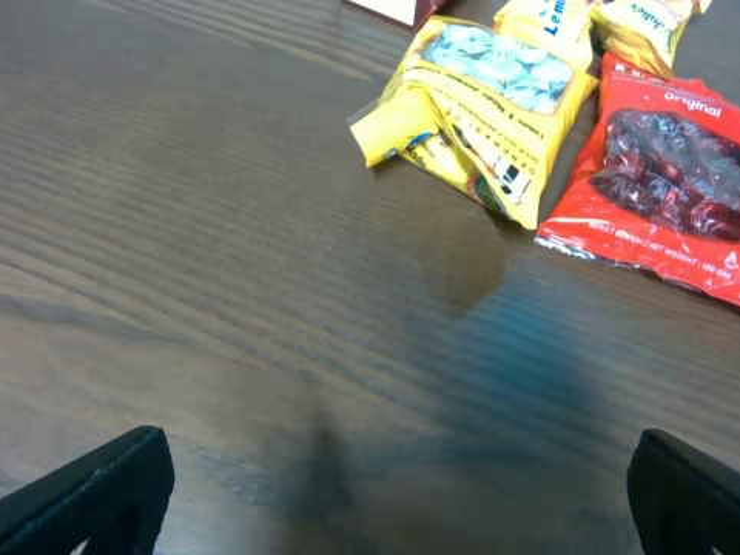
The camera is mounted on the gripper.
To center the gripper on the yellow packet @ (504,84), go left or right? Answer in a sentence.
Measured against the claw, the yellow packet @ (504,84) lies right.
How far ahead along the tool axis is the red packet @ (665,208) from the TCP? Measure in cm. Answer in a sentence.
Along the gripper's pointing direction, the red packet @ (665,208) lies ahead of the fingertips by 14.8 cm.
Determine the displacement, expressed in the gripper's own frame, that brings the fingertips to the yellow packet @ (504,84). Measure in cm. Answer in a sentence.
Measured from the fingertips in gripper coordinates, the yellow packet @ (504,84) lies 5.5 cm to the right, 4.9 cm up and 20.1 cm forward.
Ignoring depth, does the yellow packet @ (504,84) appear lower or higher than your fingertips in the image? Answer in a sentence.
In the image, the yellow packet @ (504,84) appears higher than the fingertips.
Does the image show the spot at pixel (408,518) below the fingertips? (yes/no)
Yes.
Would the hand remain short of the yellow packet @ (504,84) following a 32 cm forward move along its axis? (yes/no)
no
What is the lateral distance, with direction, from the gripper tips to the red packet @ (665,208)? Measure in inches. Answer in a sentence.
The left-right offset of the red packet @ (665,208) with respect to the end effector is 4.8 in to the right.
